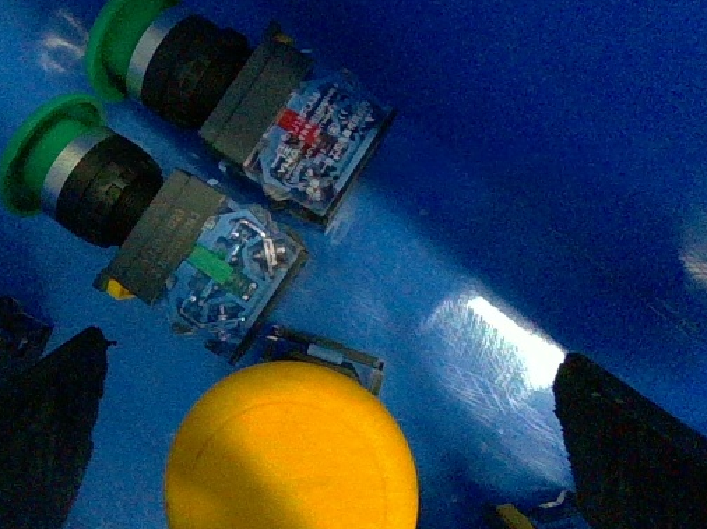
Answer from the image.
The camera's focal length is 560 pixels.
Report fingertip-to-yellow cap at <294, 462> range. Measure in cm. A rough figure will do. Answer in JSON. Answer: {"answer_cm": 3}
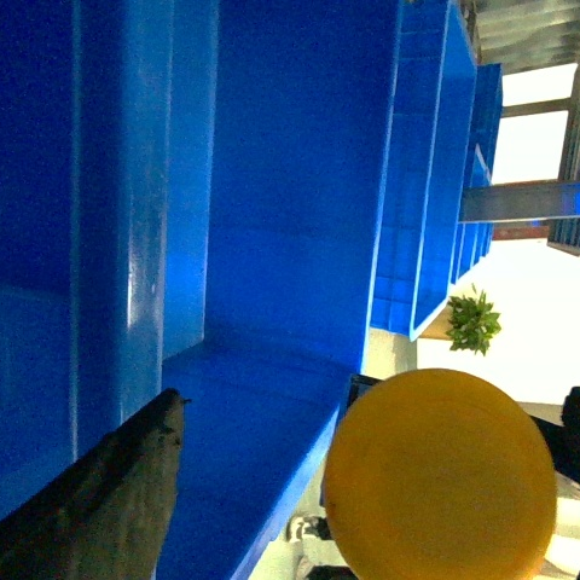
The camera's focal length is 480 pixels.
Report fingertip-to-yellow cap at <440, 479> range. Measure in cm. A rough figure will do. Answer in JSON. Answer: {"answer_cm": 2}
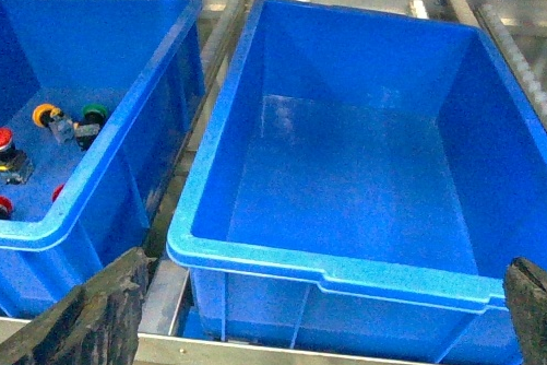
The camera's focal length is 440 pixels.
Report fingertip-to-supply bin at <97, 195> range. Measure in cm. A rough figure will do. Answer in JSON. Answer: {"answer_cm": 33}
